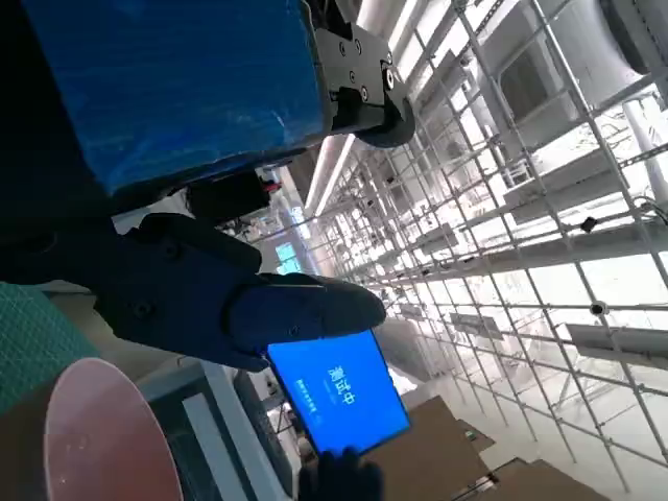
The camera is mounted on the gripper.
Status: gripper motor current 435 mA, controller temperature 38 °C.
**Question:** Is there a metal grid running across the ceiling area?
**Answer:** Yes, there is.

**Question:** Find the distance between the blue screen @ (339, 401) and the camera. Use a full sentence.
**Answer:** As far as I can tell, the blue screen @ (339, 401) is 1.18 m from the camera.

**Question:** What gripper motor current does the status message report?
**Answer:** 435 mA

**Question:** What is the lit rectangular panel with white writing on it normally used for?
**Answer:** It is a screen, normally used for displaying information.

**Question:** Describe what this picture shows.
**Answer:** A tilted view from a robot gripper shows its dark fingers, a lit blue screen with white writing, a pink rounded object at the lower left, and a bright ceiling with a metal grid.

